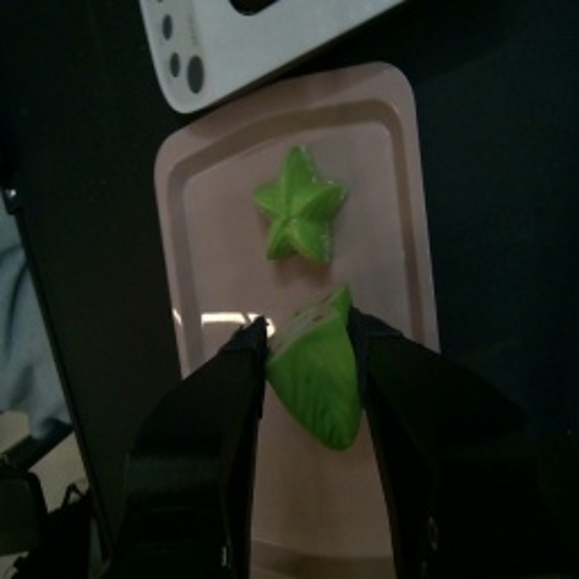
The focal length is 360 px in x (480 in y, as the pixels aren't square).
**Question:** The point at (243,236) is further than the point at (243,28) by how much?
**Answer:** 31 millimetres

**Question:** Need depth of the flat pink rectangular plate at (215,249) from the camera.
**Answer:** 176 millimetres

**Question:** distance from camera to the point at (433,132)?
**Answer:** 138 millimetres

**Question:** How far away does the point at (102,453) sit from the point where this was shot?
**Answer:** 220 millimetres

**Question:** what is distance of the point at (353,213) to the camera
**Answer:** 150 millimetres

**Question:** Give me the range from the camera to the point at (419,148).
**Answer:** 140 millimetres

